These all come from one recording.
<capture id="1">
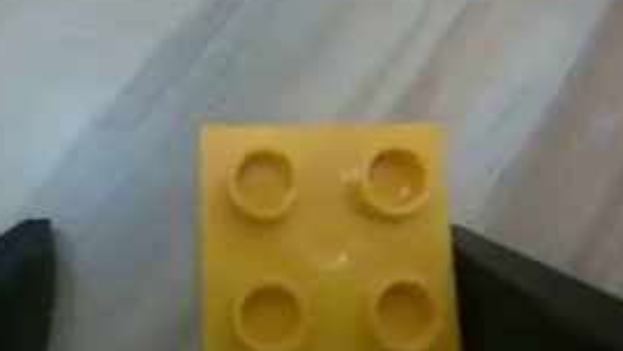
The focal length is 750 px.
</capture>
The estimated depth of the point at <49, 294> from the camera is ninety-nine millimetres.
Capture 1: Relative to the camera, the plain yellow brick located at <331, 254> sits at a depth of ninety-seven millimetres.
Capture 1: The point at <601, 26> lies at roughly one hundred thirty millimetres from the camera.
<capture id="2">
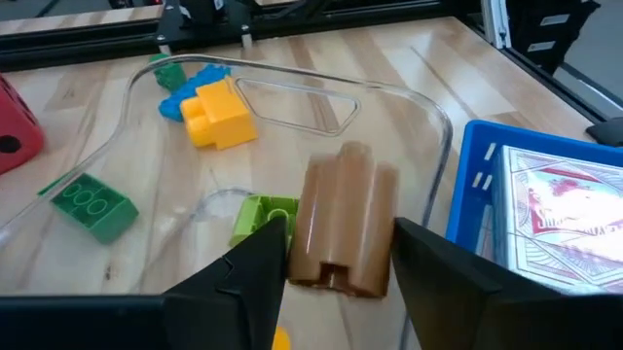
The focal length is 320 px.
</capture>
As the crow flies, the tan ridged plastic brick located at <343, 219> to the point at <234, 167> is two hundred one millimetres.
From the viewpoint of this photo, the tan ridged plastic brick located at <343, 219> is eighty-nine millimetres away.
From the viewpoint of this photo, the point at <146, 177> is two hundred sixty-nine millimetres away.
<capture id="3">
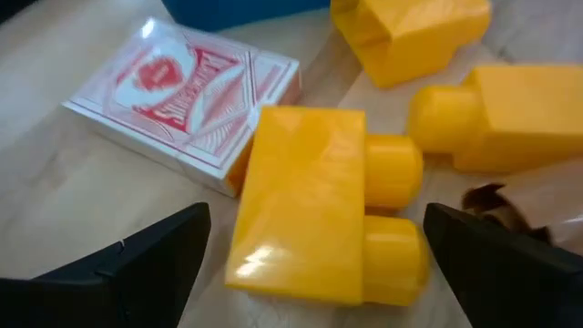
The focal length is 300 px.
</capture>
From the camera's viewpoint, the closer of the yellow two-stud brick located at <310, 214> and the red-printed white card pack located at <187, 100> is the yellow two-stud brick.
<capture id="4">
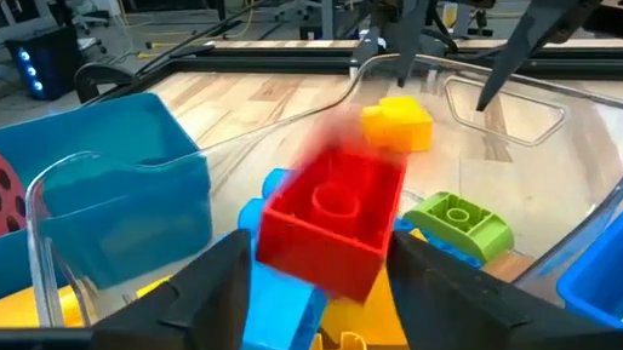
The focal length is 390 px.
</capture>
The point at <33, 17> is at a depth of three thousand three hundred forty millimetres.
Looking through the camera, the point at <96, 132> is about three hundred sixty-nine millimetres away.
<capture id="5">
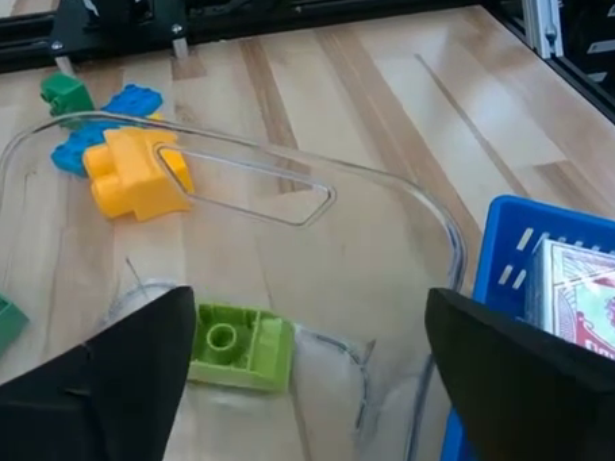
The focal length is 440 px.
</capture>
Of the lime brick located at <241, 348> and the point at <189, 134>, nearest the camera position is the lime brick located at <241, 348>.
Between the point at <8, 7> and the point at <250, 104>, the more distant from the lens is the point at <8, 7>.
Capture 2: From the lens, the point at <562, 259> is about one hundred forty-two millimetres away.
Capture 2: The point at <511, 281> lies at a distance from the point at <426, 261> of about twenty millimetres.
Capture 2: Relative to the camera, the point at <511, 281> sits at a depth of sixty-two millimetres.
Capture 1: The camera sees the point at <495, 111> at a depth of one hundred twenty-four millimetres.
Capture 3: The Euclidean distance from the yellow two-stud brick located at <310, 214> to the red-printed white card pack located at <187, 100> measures seventy-seven millimetres.
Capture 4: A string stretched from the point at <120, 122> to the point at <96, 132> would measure twenty-four millimetres.
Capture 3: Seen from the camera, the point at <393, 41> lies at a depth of one hundred twenty-three millimetres.
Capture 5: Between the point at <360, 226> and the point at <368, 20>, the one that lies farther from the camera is the point at <368, 20>.
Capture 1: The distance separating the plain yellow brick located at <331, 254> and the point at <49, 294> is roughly thirty-eight millimetres.
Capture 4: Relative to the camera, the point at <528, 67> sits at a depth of five hundred thirteen millimetres.
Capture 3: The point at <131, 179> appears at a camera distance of one hundred thirty-four millimetres.
